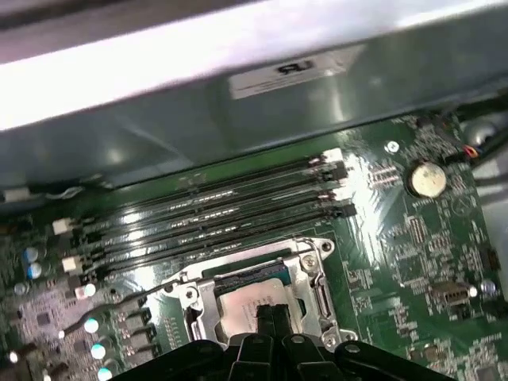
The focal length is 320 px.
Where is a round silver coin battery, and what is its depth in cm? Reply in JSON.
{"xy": [426, 179], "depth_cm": 18.0}
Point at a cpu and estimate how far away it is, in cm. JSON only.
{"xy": [236, 305], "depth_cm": 17.4}
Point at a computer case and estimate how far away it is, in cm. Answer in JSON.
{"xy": [199, 131], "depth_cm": 10.8}
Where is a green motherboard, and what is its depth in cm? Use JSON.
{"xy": [413, 247], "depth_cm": 18.6}
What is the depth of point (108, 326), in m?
0.182
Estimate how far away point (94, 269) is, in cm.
17.5
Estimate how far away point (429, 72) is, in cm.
10.6
